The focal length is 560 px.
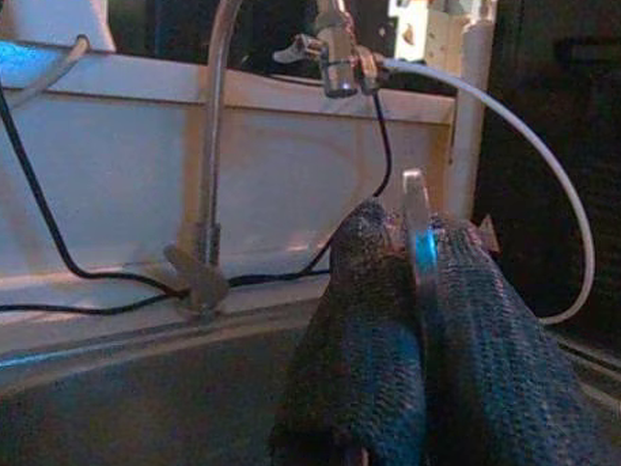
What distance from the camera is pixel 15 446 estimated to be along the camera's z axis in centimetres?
40.4

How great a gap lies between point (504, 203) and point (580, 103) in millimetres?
134

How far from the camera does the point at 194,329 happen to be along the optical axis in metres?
0.51

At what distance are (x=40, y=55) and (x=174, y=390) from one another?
29.3cm

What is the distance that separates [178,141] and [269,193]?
12.4 centimetres

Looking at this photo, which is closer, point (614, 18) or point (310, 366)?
point (310, 366)

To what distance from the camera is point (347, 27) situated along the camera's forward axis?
0.35 metres

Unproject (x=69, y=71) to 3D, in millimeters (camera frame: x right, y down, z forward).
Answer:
(-194, -131, 449)

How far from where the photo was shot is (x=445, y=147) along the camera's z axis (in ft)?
2.42

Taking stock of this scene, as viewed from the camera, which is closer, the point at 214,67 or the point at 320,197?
the point at 214,67

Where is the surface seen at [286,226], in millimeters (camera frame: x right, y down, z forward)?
(-27, -8, 633)

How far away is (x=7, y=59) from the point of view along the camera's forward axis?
1.368 ft

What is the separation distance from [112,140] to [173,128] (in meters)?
0.06

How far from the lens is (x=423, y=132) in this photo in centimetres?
70.6

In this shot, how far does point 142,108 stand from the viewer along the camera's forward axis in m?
0.50

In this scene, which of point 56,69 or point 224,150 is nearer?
point 56,69

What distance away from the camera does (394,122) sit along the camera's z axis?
67.3 cm

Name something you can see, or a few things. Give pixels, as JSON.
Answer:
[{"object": "thin metal utensil", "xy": [416, 228]}]
